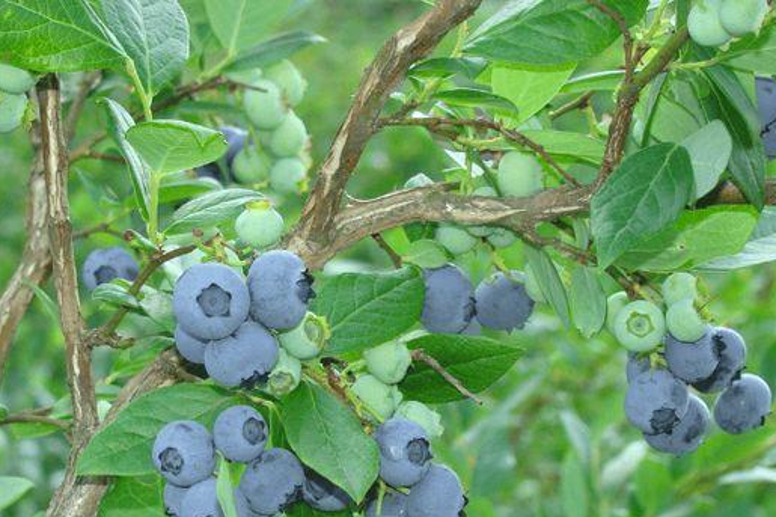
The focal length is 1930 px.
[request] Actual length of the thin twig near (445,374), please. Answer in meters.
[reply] 0.019 meters
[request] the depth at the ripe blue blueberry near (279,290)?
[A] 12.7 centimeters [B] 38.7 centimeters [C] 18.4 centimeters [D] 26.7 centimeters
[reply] [B] 38.7 centimeters
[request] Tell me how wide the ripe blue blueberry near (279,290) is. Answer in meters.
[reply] 0.016 meters
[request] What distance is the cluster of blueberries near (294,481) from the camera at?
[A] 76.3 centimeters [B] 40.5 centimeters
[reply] [B] 40.5 centimeters
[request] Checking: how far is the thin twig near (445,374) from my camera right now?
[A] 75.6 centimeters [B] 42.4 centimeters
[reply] [B] 42.4 centimeters
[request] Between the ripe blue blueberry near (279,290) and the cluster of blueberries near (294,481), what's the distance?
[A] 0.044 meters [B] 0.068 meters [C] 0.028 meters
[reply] [A] 0.044 meters
